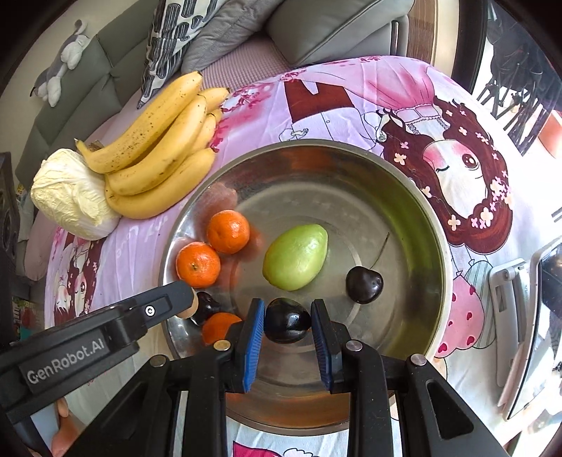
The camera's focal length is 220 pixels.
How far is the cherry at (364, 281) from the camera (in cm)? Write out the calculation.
True size ≈ 2.4 cm
Edge pixels: (357, 303), (369, 269)
Apparent size = √((369 − 357)² + (303 − 269)²) = 36 px
Depth = focal length × true size / apparent size = 220 × 2.4 / 36 = 14.7 cm
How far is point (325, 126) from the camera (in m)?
0.207
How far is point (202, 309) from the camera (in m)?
0.163
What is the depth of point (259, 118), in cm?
24.0
